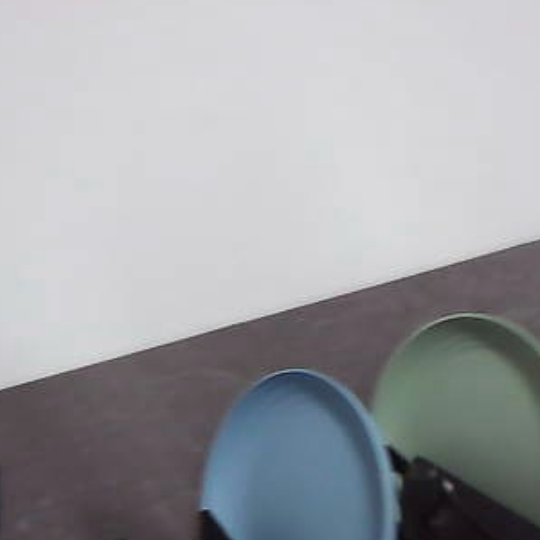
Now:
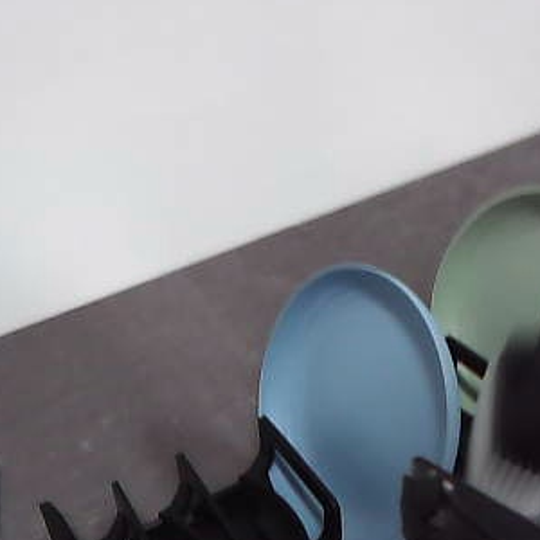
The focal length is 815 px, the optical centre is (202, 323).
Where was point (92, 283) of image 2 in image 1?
[42, 362]
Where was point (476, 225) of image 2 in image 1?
[417, 343]
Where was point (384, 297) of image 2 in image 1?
[329, 403]
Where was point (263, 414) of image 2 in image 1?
[205, 508]
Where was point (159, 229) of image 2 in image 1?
[113, 315]
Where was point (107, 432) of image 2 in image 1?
[45, 514]
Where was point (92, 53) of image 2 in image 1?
[68, 144]
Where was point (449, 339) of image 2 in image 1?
[388, 447]
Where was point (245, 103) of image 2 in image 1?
[207, 205]
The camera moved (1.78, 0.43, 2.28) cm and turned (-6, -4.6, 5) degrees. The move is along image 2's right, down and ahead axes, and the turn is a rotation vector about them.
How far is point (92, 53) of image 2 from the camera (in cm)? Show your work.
Same point in image 1: (68, 144)
Lens distortion: small
With the camera's turn undone = (68, 144) rotated by (6, 4.6, -5) degrees = (113, 65)
Parallax in x = 113 - 92 = 21 px
Pixels from centre = 113 - 202 = -89 px
Depth = (focal length * move right - pixels from centre * move ahead) / parallax = (815 * 1.78 - (-89) * 2.28) / 21 = (1450.7 - (-202.92)) / 21 = 1653.62 / 21 = 78.7 cm
